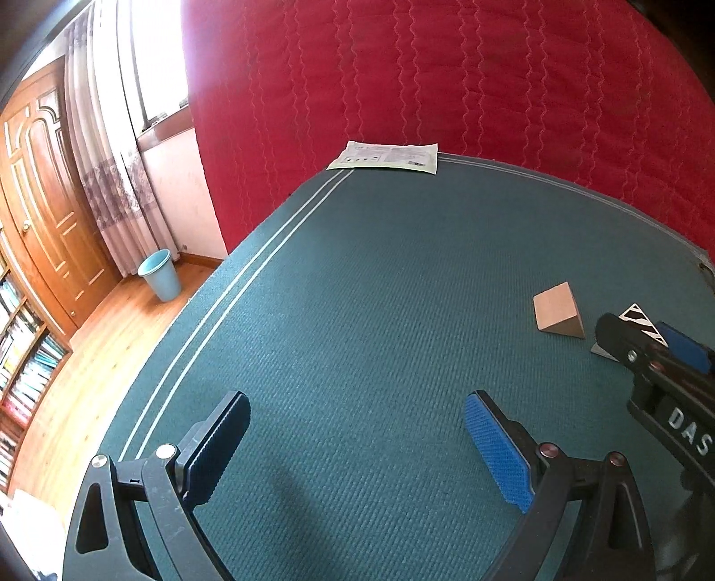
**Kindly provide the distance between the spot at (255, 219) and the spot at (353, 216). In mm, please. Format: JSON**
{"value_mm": 479}

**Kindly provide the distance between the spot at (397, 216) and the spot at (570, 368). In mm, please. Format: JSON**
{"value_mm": 190}

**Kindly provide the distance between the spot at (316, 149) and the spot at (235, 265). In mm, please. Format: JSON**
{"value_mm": 354}

